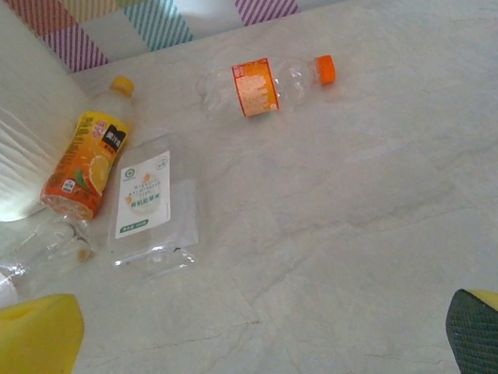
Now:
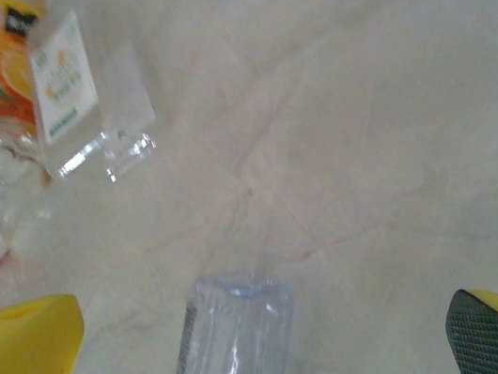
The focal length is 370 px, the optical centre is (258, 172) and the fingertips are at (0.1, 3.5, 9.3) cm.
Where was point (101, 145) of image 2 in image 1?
[156, 251]
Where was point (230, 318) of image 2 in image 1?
out of view
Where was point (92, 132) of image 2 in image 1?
[154, 241]
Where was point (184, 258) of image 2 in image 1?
[188, 362]
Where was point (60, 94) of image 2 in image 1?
[138, 204]
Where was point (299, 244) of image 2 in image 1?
out of view
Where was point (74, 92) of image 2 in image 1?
[150, 207]
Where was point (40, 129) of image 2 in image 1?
[113, 225]
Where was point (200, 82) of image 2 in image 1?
[241, 227]
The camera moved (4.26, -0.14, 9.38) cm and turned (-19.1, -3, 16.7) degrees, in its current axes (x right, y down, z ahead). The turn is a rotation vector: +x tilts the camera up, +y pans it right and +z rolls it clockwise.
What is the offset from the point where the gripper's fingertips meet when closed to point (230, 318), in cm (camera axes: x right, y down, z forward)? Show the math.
Same point in image 1: out of view, so can't triangulate
Depth by eye ≈ 23.2 cm
Right of the camera = (x - centre x) × depth / focal length = (230 - 258) × 23.2 / 370 = -1.8 cm
Down from the camera = (y - centre y) × depth / focal length = (318 - 172) × 23.2 / 370 = 9.2 cm
From the fingertips = (right, down, depth) - fingertips = (-1.8, 9.2, 23.2) - (0.1, 3.5, 9.3) = (-1.9, 5.7, 13.9) cm
Would the fingertips close on that exact spot? no
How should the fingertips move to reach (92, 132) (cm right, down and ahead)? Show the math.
Same point in image 1: (154, 241)
Lens distortion: small
Corrected for the turn = (154, 241) rotated by (19.1, 3, -16.7) degrees = (182, 142)
Shift in x = 182 - 92 = 90 px
Pixels from centre = 182 - 258 = -76 px
Depth = (focal length × move right - pixels from centre × move ahead) / shift = (370 × 4.26 - (-76) × 9.38) / 90 = (1576.2 - (-712.88)) / 90 = 2289.08 / 90 = 25.4 cm
Right of the camera = (x - centre x) × depth / focal length = (92 - 258) × 25.4 / 370 = -11.4 cm
Down from the camera = (y - centre y) × depth / focal length = (132 - 172) × 25.4 / 370 = -2.7 cm
From the fingertips = (right, down, depth) - fingertips = (-11.4, -2.7, 25.4) - (0.1, 3.5, 9.3) = (-11.5, -6.2, 16.1) cm
Would the fingertips close on that exact spot? no
